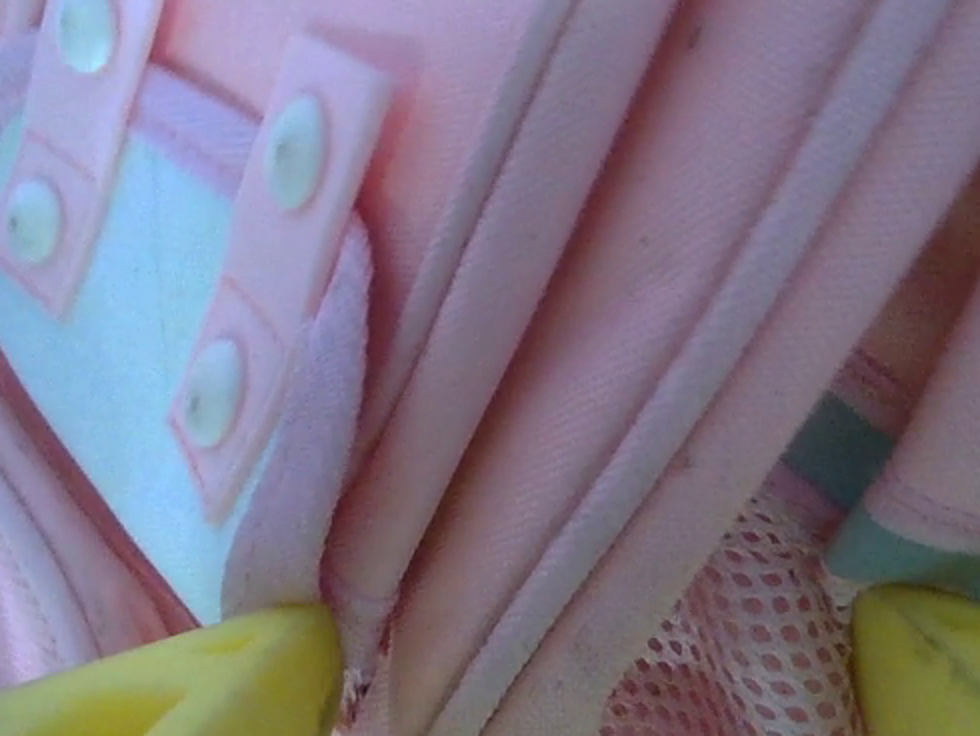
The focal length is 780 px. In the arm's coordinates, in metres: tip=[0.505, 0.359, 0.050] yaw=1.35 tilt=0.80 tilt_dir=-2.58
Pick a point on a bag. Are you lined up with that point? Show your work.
Bag: at (433, 209)
Spot straight below the gripper: (592, 626)
Offset right in the picture ≈ -0.007 m
Offset up in the picture ≈ 0.049 m
Picture right, in the arm's axes = (cos(yaw), sin(yaw)) = (cos(1.35), sin(1.35)) = (0.219, 0.976)
Picture up, in the arm's axes = (-sin(yaw), cos(yaw)) = (-0.976, 0.219)
Move = offset right * picture right + offset up * picture up = -0.007 * (0.219, 0.976) + 0.049 * (-0.976, 0.219) = (-0.049, 0.004) m
Goal = tip + move = (0.505, 0.359) + (-0.049, 0.004) = (0.456, 0.363) m
Distance to move = sqrt((-0.049)^2 + 0.004^2) = 0.049 m
Lined up (within 0.02 m)? 0.049 >= 0.02, so no
